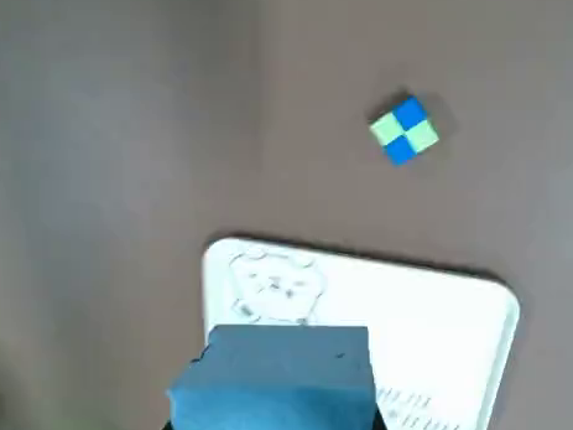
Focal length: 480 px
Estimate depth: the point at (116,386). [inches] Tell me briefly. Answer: The camera is 24.3 inches from the point at (116,386).
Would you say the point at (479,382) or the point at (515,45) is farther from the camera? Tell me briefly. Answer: The point at (479,382), I'd say.
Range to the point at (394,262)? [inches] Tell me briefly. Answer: Looks like 17.6 inches.
